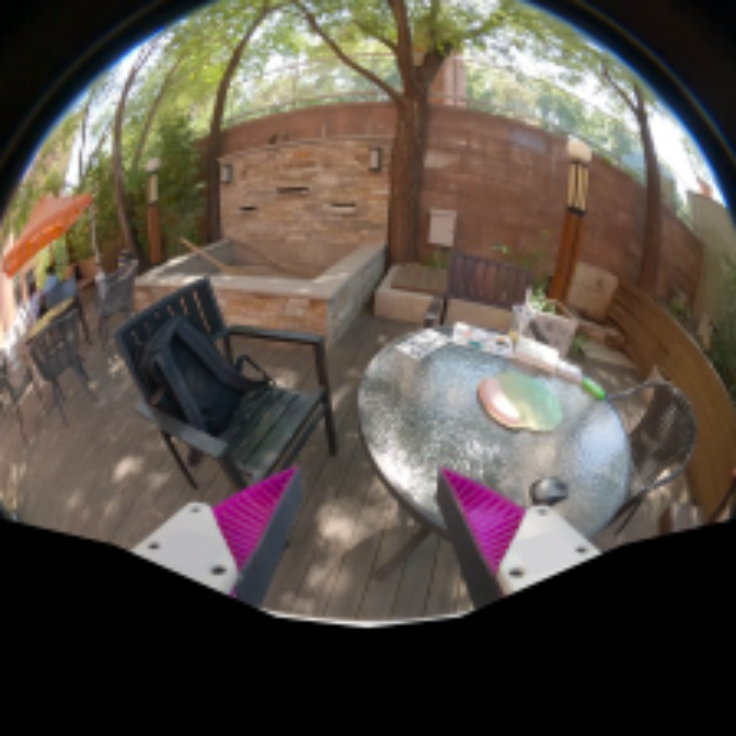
<question>Could you estimate how far the brick wall @ 330,172 is from the camera?
1. 14.8 feet
2. 9.7 feet</question>
<answer>2</answer>
<question>Which of point 297,238 and the plate-like dish @ 527,399 is at the greater distance from the camera?
1. point 297,238
2. the plate-like dish @ 527,399</question>
<answer>1</answer>
<question>Tell me the distance from the viewpoint to the dark chair @ 218,386.
1. 1.0 feet
2. 3.1 feet
3. 1.7 feet</question>
<answer>2</answer>
<question>Determine whether point 303,550 or point 553,389 is closer to the camera.
1. point 553,389
2. point 303,550</question>
<answer>1</answer>
<question>is point 435,303 behind point 284,343 depth-wise
1. Yes
2. No</question>
<answer>2</answer>
<question>depth from camera for point 382,221
1. 3.7 feet
2. 6.2 feet
3. 10.5 feet
4. 2.2 feet</question>
<answer>3</answer>
<question>Is point 277,231 in excess of 20 feet from the lens?
1. No
2. Yes</question>
<answer>1</answer>
